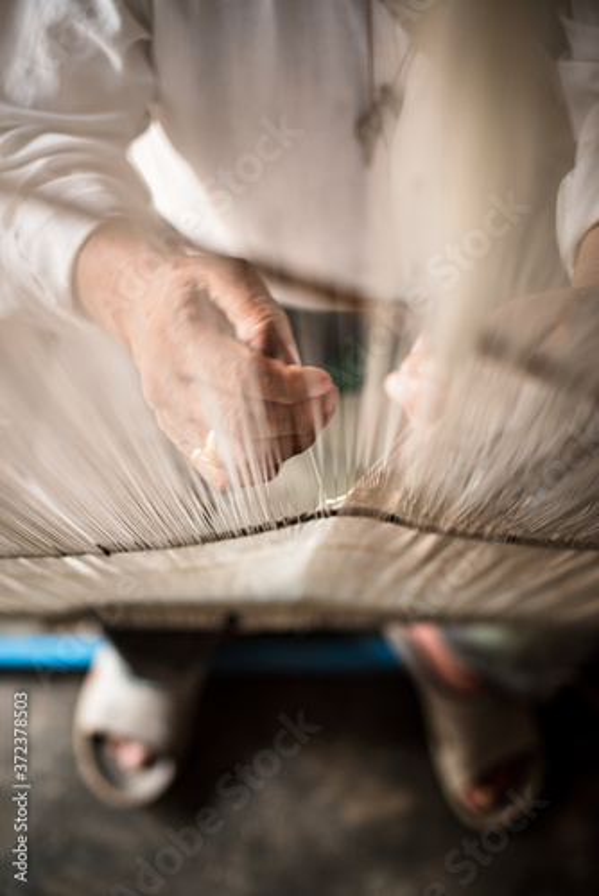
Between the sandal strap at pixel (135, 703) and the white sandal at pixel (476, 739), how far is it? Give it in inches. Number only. 13
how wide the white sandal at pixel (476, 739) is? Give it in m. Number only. 0.11
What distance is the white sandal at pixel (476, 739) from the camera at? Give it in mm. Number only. 698
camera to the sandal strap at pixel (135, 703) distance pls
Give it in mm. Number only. 697
